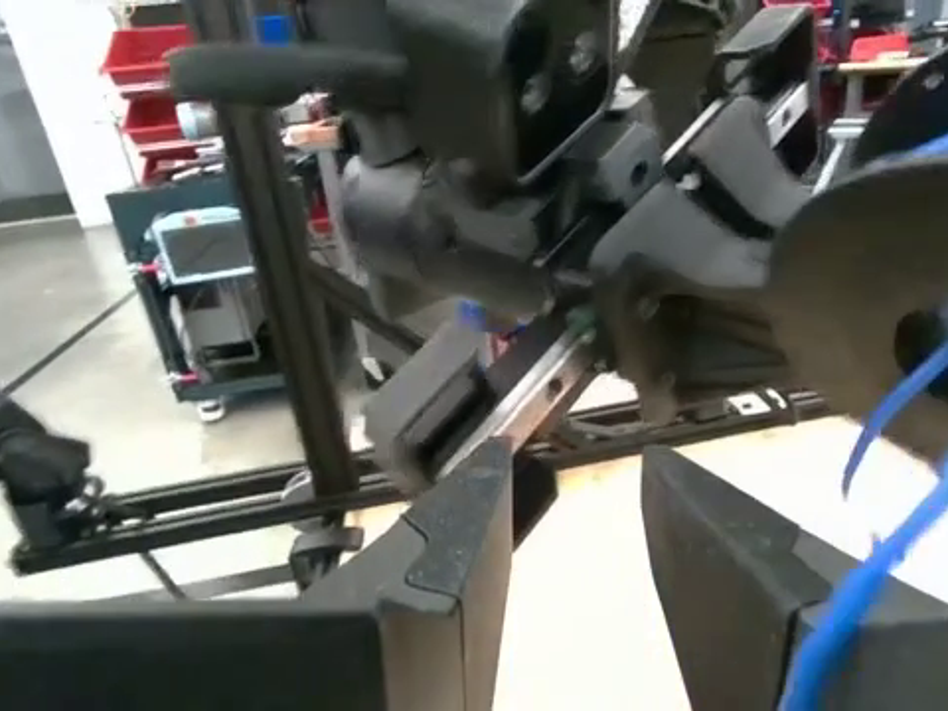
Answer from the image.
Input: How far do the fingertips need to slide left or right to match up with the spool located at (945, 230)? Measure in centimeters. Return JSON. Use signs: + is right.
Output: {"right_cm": 3.8}
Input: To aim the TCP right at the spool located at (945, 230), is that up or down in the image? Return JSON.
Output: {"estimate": "up"}
